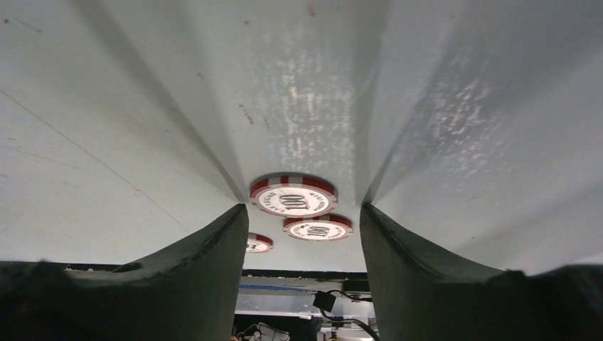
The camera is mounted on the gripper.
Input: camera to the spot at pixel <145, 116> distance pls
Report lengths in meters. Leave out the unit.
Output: 0.092
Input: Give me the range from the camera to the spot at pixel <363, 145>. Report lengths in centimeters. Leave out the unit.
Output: 10.2
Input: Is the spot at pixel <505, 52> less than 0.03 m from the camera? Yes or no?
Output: no
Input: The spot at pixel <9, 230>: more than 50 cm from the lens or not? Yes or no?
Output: no
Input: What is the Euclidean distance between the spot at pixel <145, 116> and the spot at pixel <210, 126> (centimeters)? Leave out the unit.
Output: 1.9
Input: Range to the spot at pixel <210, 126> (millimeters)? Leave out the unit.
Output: 96
